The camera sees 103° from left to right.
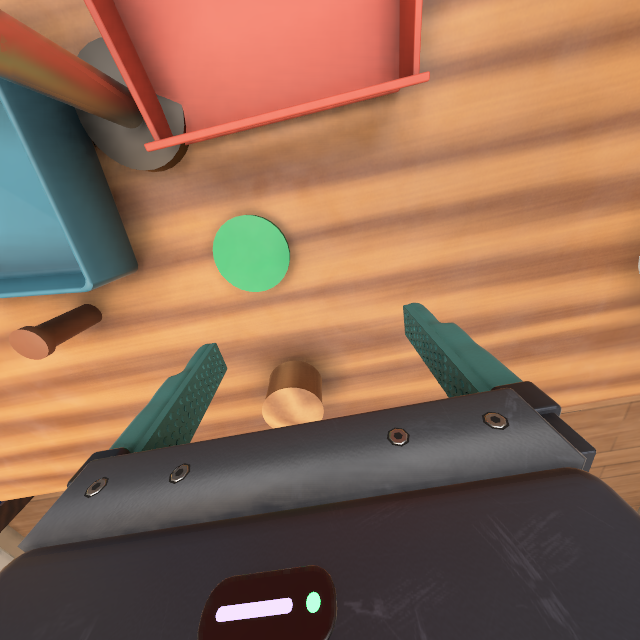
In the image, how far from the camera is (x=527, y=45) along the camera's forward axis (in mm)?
168

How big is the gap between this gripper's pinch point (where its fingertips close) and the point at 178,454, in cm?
9.6

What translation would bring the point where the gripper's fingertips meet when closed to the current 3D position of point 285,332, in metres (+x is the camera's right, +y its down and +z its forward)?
(-0.029, 0.002, 0.102)

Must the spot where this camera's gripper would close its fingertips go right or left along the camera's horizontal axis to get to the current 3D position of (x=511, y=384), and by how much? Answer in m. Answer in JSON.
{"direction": "right", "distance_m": 0.063}

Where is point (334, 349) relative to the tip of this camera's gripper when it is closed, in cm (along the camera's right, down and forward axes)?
(2.1, 2.0, 11.2)

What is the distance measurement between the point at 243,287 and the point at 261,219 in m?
0.060

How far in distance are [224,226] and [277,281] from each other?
0.060 m

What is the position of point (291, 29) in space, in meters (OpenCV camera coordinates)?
(-0.017, -0.172, 0.150)

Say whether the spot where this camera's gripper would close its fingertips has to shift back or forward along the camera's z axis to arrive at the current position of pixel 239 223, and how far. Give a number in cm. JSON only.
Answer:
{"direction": "forward", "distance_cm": 5.1}

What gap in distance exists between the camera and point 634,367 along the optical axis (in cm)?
28.5

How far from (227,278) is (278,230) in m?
0.062

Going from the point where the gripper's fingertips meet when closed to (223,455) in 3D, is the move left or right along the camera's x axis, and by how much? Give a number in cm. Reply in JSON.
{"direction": "left", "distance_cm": 1.8}

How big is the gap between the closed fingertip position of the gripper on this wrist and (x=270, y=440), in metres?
0.093

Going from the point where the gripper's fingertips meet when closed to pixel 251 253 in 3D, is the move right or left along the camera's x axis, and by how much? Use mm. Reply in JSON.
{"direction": "left", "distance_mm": 52}

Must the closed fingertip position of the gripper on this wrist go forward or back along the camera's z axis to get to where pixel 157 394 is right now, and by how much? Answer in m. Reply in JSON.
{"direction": "back", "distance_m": 0.039}

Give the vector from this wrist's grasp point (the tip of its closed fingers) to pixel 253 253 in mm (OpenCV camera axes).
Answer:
(-50, -67, 61)

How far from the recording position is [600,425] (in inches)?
55.45

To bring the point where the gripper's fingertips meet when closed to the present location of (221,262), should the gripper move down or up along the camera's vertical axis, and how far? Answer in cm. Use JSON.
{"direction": "up", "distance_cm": 6.0}

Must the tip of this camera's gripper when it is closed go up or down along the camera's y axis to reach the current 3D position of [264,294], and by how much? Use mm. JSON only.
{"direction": "up", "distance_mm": 35}

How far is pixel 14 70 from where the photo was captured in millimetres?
98
